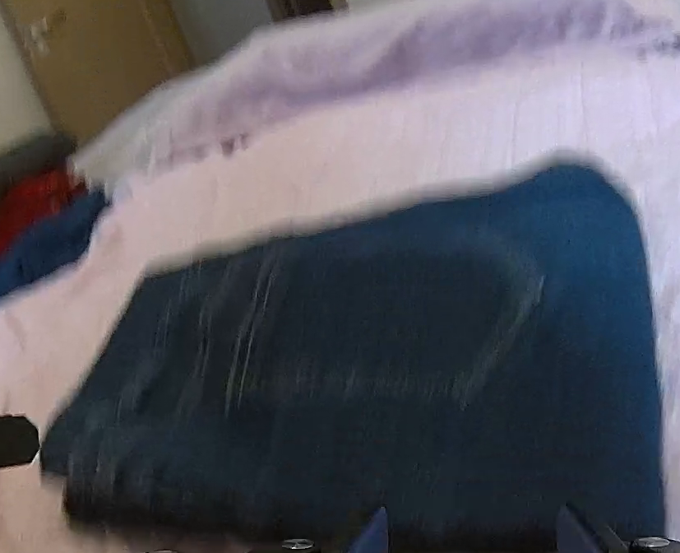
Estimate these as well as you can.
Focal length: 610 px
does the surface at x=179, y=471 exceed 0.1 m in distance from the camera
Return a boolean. true
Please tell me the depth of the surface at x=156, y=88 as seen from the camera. 2.472 m.
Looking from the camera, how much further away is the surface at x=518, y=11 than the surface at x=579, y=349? 0.497 m, approximately.
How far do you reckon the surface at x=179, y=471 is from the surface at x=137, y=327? It comes to 0.136 m.
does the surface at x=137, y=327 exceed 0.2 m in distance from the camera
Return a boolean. true
